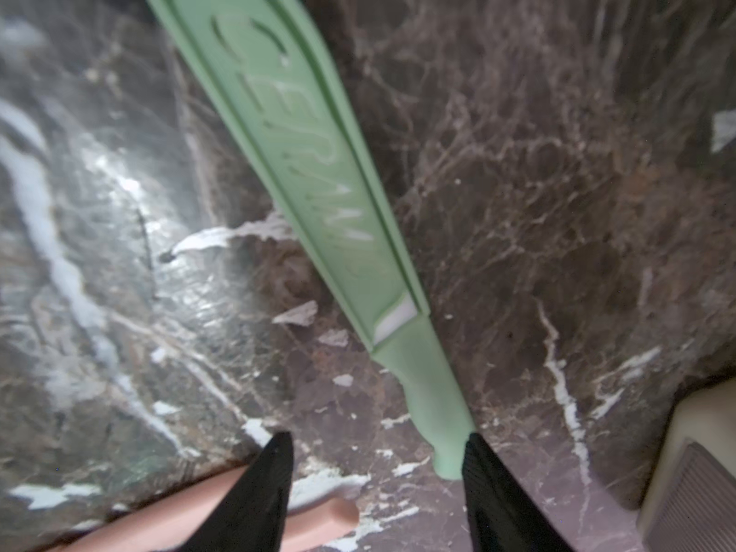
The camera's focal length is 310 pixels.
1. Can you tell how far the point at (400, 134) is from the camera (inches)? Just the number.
2.4
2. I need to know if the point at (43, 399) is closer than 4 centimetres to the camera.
no
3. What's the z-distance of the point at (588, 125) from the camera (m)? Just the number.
0.066
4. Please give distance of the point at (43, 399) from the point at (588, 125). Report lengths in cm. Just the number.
14.4
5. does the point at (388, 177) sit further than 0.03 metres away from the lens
yes
